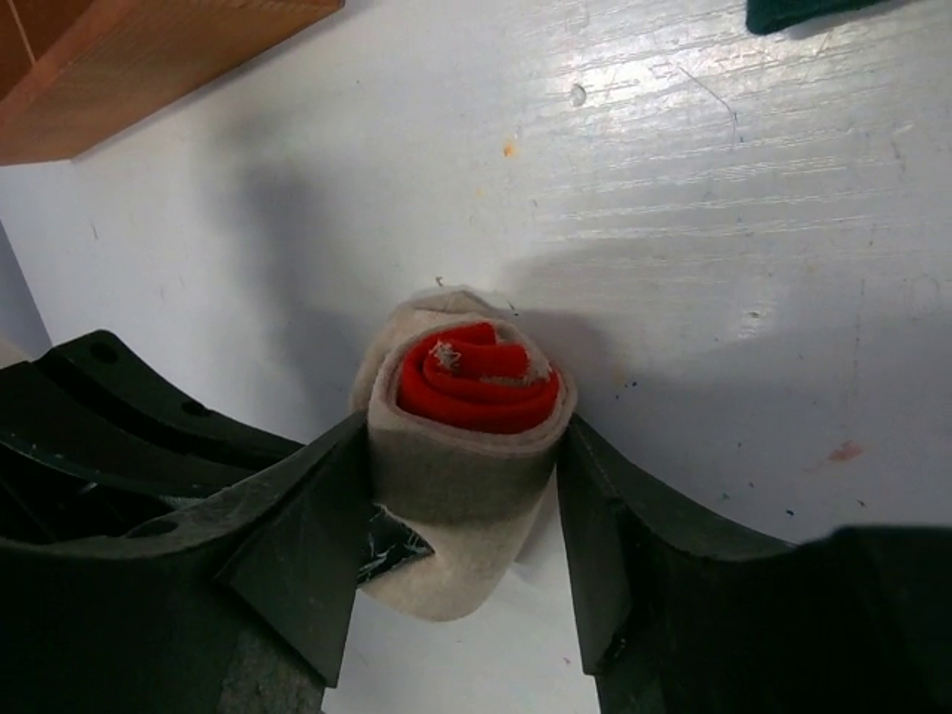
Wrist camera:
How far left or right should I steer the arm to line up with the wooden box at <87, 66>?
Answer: 10.7 centimeters to the left
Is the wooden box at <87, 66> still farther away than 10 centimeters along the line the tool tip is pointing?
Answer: No
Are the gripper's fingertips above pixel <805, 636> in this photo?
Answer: Yes
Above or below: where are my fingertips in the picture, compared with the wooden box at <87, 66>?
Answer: Below
